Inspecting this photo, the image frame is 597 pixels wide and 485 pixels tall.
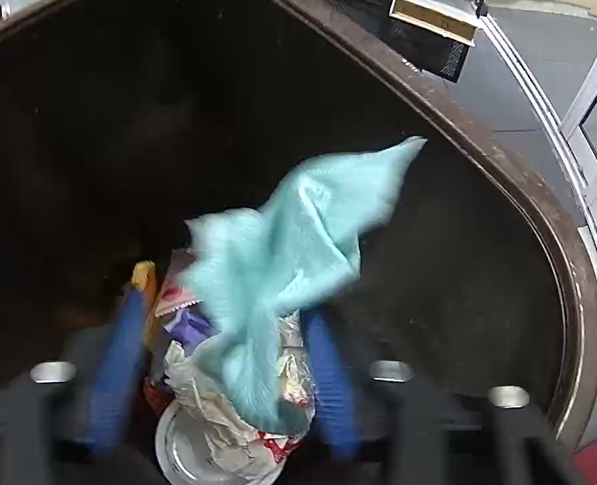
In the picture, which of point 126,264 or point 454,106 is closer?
point 454,106

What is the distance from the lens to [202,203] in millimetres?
375

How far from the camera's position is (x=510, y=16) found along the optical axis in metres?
1.19

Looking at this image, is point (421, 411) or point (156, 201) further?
point (156, 201)

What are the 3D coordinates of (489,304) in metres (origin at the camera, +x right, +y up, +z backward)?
(0.075, -0.025, -0.147)

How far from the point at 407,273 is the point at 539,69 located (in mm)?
1242

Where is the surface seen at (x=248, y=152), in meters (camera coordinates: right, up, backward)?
(-0.035, 0.065, -0.290)

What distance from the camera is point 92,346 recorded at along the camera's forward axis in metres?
0.08

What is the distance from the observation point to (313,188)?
11.8 cm

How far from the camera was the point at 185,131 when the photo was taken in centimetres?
29.2

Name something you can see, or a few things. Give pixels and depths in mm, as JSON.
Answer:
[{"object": "teal cloth", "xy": [280, 255], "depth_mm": 122}, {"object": "can", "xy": [220, 450], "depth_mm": 249}]

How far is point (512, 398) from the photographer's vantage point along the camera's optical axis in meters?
0.08

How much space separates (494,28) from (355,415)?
4.778 ft

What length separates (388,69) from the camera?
5.54 inches

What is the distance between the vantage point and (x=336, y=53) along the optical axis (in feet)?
0.51

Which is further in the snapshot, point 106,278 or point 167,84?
point 106,278

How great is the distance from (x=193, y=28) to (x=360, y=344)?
0.21 metres

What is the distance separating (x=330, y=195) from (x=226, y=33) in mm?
149
